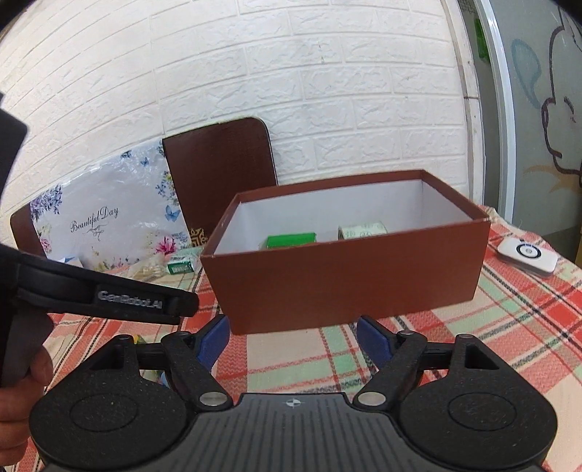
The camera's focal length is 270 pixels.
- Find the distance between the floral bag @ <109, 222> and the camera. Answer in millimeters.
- ~505 millimeters
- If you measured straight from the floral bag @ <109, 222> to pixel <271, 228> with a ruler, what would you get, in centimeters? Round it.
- ~40 centimeters
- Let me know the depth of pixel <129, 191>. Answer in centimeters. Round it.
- ~49 centimeters
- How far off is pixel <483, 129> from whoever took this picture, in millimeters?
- ~498 millimeters
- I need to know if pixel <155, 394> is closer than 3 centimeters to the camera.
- no
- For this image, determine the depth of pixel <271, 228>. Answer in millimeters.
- ~409 millimeters
